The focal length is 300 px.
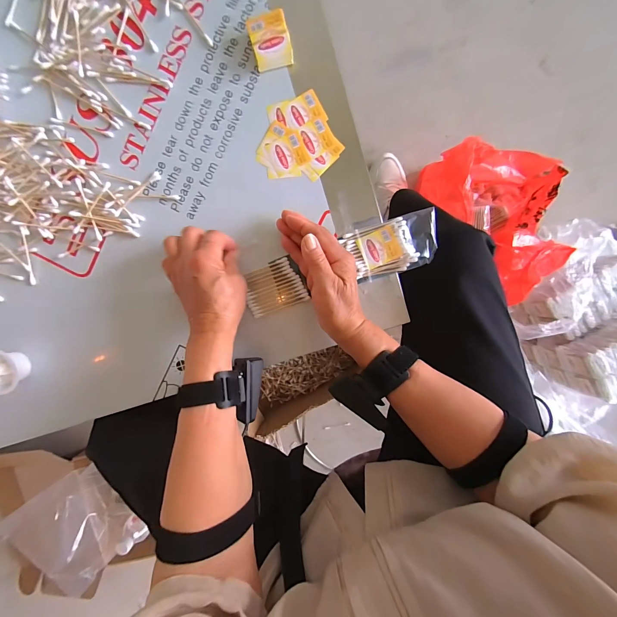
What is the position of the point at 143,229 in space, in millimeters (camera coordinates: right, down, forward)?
(-201, -97, 369)

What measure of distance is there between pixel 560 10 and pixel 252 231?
1.028 meters

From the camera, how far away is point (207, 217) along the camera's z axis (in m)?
0.368

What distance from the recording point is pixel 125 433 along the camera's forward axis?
416 mm

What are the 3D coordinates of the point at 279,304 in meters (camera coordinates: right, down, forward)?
(-0.036, -0.005, 0.378)

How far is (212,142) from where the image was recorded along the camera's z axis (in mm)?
359

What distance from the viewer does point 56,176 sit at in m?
0.356

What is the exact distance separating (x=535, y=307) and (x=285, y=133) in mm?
704

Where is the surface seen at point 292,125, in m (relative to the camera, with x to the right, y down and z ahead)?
(-0.018, -0.215, 0.354)

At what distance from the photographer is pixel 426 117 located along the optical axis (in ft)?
2.594

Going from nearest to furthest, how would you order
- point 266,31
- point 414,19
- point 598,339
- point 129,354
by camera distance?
1. point 266,31
2. point 129,354
3. point 598,339
4. point 414,19

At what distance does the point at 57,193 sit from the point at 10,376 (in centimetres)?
22.8

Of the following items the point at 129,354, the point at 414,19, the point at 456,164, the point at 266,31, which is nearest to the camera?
the point at 266,31

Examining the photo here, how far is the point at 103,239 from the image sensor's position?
369 mm

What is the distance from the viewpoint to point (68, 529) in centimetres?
77.2

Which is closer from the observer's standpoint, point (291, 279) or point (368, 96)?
point (291, 279)

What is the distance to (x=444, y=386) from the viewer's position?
28.9 cm

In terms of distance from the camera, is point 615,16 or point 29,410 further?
point 615,16

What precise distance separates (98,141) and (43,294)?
20.1 cm

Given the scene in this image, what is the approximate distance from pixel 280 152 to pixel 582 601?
16.76 inches

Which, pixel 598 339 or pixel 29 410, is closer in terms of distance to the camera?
pixel 29 410

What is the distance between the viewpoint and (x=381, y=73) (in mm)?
771

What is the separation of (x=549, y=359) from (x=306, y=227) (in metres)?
0.736
